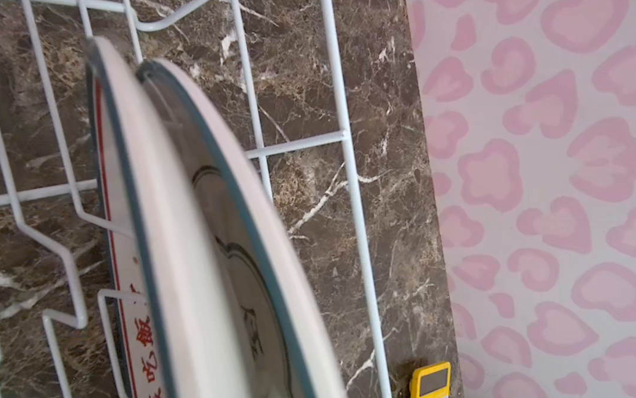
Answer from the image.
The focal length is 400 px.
Work out how far pixel [495, 148] is from the camera's viewpoint.
57.0cm
What is the depth value of pixel [108, 334]?
20.0cm
camera distance: pixel [35, 338] less than pixel [574, 320]?
yes
in the picture how much farther away pixel [489, 339] is than pixel [520, 94]
9.3cm
How far does pixel [605, 395] lie from the point of view of this shot?
56.7cm
How far does pixel [489, 339] sit from pixel [574, 320]?
11.4cm
